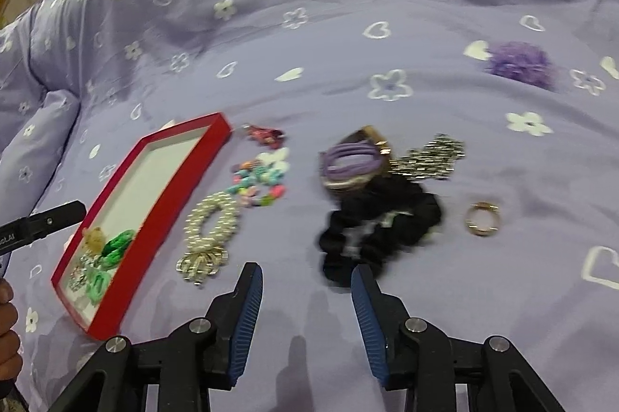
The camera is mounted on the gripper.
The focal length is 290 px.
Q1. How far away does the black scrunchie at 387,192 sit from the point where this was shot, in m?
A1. It's 0.186 m away.

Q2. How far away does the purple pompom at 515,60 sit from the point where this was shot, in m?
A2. It's 0.204 m away.

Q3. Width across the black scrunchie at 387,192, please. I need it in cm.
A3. Around 4.7 cm, I'd say.

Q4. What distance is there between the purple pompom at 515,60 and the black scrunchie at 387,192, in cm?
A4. My estimate is 20.1 cm.

